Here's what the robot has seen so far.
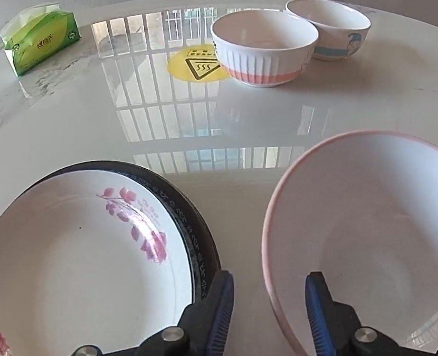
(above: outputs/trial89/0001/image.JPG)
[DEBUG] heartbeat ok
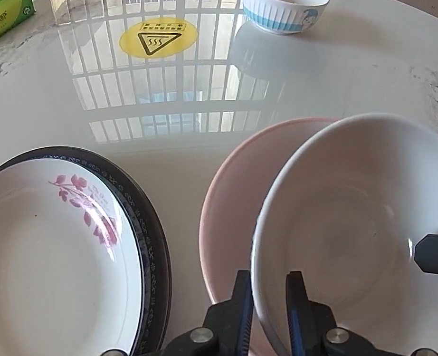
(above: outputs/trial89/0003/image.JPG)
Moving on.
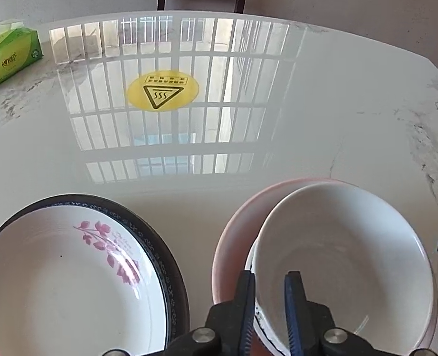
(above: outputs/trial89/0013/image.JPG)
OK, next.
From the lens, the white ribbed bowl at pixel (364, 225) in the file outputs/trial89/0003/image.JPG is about 14.1 cm away.
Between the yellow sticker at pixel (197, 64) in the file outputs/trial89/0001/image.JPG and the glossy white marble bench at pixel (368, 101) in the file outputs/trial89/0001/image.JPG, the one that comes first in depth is the glossy white marble bench.
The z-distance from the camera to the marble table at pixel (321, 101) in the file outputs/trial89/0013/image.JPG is 39.9 cm.
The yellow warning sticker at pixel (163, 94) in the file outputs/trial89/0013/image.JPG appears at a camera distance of 37.4 cm.
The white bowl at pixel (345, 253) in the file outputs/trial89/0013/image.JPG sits 17.0 cm from the camera.
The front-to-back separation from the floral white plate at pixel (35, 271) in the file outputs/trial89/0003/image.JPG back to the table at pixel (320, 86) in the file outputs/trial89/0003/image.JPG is 13.0 cm.
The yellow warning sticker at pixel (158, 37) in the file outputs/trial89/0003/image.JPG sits 32.9 cm from the camera.
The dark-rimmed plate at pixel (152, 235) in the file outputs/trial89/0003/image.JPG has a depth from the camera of 17.4 cm.
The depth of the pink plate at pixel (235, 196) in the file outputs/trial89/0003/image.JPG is 13.5 cm.
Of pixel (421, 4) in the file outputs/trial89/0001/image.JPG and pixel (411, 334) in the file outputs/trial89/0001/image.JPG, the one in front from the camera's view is pixel (411, 334) in the file outputs/trial89/0001/image.JPG.
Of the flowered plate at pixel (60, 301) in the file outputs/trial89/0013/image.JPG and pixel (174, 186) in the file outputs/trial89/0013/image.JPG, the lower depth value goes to the flowered plate at pixel (60, 301) in the file outputs/trial89/0013/image.JPG.
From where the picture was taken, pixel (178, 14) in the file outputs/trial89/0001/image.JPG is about 47.2 cm away.
